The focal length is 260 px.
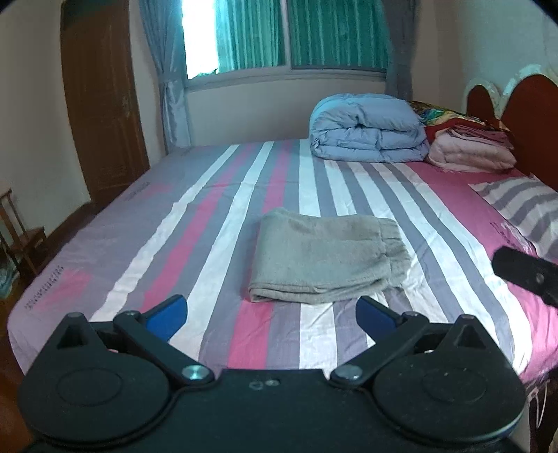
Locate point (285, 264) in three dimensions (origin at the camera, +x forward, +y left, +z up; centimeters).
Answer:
(44.2, -1.8, -4.5)

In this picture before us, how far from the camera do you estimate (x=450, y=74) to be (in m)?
1.264

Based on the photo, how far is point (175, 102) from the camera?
1.570 metres

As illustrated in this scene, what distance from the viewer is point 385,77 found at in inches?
60.61

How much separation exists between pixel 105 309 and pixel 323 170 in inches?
32.63

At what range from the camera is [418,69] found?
141.9 cm

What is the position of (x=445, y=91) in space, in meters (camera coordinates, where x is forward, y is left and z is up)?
(1.395, -1.299, 1.115)

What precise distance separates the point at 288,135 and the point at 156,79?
3.705ft

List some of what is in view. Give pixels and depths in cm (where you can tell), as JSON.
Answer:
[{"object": "headboard", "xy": [530, 115]}, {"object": "striped pillow", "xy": [527, 209]}, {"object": "bed", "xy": [105, 251], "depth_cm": 58.5}, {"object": "folded blue duvet", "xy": [370, 129], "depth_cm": 96.7}]

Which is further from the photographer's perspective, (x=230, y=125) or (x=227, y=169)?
(x=230, y=125)

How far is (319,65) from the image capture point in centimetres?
158.6

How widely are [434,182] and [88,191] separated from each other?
9.205 ft

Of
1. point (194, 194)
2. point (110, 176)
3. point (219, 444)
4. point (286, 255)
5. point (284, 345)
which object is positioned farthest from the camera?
point (110, 176)

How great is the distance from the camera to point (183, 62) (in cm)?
150.4

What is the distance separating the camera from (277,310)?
1.329 feet

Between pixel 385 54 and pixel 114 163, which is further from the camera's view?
pixel 114 163

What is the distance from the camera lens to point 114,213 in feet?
2.546

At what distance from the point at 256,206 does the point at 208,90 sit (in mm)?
1399
